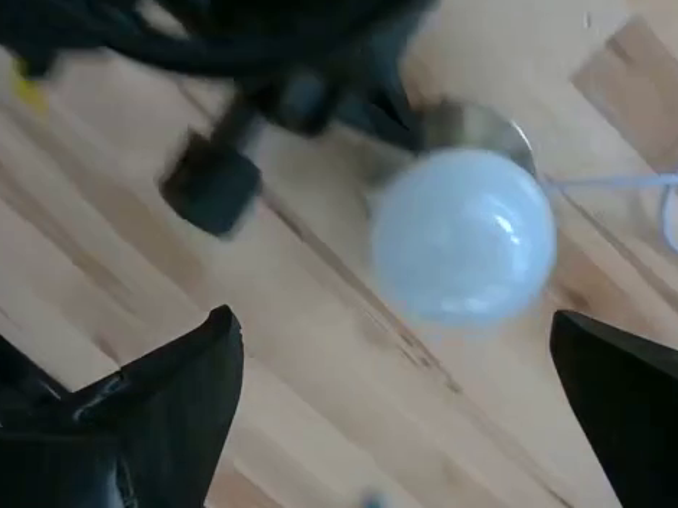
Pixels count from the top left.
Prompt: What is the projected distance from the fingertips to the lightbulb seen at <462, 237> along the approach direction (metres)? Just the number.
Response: 0.045

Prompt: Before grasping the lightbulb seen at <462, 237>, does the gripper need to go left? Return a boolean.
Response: False

